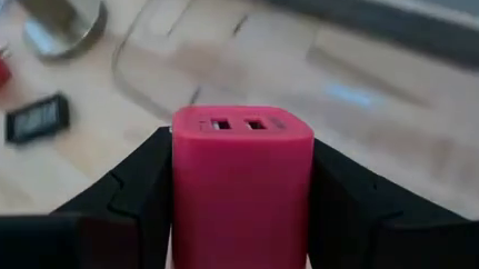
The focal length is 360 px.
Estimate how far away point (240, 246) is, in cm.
8.1
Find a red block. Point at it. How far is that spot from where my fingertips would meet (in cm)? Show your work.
Where the fingertips would meet: at (235, 144), depth ≈ 10.9 cm
Red block: at (241, 148), depth ≈ 7.8 cm
Ahead = object depth − fingertip depth = 7.8 − 10.9 = -3.1 cm
Right of the fingertips ≈ -0.2 cm
Down from the fingertips ≈ -0.4 cm
Distance = √(ahead² + right² + down²) = √((-3.1)² + (-0.2)² + (-0.4)²) = 3.1 cm
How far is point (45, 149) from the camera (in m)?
0.346
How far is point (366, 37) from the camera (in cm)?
30.5
